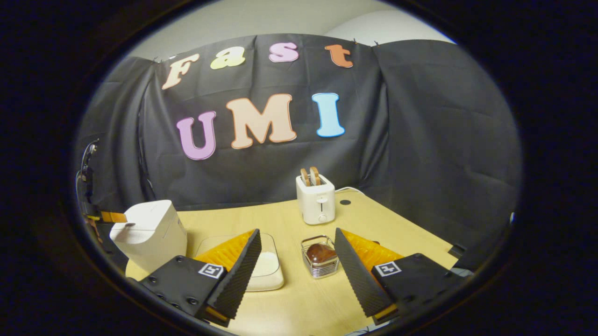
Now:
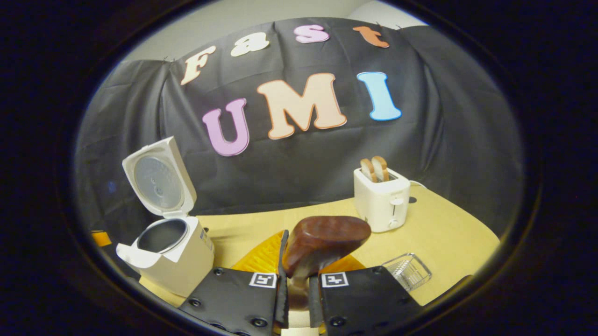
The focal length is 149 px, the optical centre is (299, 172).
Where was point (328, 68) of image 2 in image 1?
[288, 89]
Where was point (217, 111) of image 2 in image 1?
[191, 119]
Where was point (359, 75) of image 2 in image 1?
[313, 96]
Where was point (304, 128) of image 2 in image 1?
[261, 141]
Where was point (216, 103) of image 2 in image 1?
[191, 112]
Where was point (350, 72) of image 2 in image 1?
[307, 93]
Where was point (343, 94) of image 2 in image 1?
[297, 112]
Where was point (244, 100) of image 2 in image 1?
[214, 112]
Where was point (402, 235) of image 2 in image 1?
[331, 227]
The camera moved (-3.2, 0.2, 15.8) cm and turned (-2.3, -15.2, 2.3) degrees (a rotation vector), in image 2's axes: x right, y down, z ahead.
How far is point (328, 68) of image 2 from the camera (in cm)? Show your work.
Same point in image 1: (288, 89)
Lens distortion: too large to triangulate
Depth ≈ 55.9 cm
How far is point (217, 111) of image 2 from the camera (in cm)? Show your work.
Same point in image 1: (191, 119)
Lens distortion: too large to triangulate
Depth ≈ 62.2 cm
